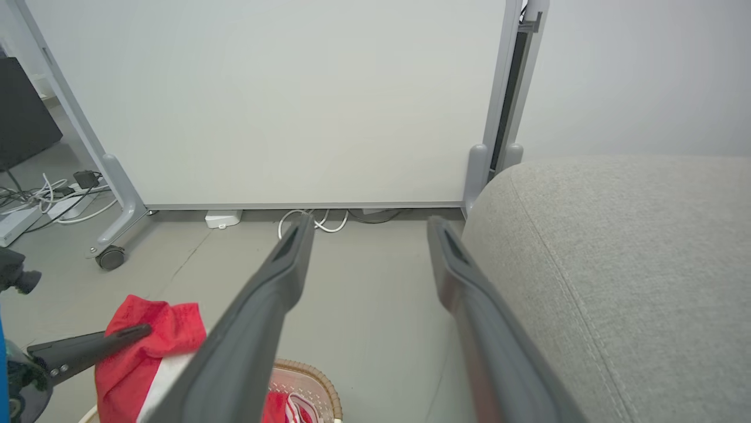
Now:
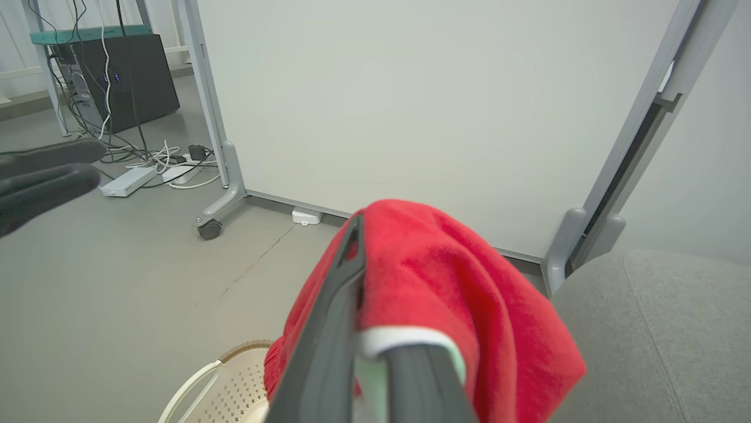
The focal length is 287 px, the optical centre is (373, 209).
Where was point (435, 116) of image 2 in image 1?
[322, 79]
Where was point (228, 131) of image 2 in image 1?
[104, 143]
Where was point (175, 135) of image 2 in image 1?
[61, 167]
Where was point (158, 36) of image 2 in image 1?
[15, 59]
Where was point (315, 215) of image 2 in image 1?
[232, 214]
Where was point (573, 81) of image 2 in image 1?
[442, 18]
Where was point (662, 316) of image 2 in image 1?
[545, 211]
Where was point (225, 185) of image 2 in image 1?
[122, 207]
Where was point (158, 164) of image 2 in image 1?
[42, 203]
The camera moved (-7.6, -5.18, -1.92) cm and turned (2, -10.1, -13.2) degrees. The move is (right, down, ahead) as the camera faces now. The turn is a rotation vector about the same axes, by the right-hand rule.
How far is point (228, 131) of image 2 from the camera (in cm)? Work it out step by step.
Same point in image 1: (104, 143)
Lens distortion: too large to triangulate
Estimated depth ≈ 84.7 cm
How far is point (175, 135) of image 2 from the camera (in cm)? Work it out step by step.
Same point in image 1: (61, 167)
Lens distortion: too large to triangulate
Estimated depth ≈ 151.3 cm
